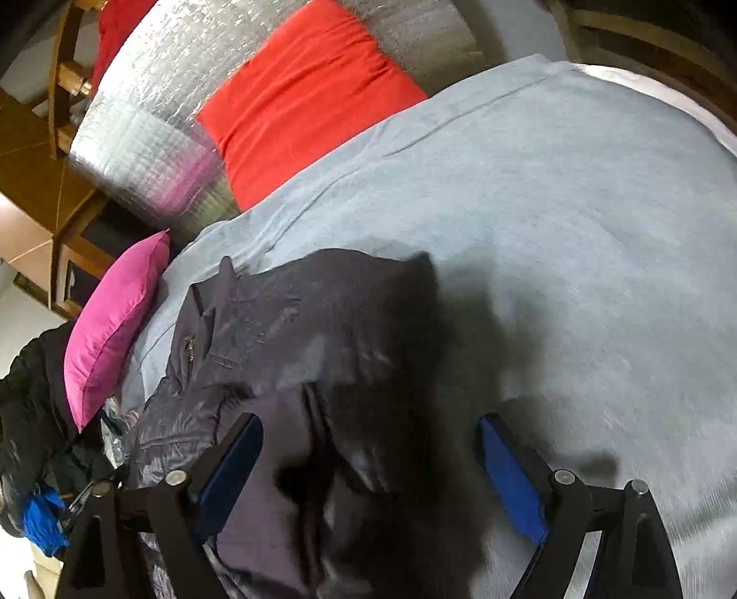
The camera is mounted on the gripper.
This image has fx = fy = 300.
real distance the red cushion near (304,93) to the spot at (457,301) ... 0.495 meters
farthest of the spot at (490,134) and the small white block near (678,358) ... not in this picture
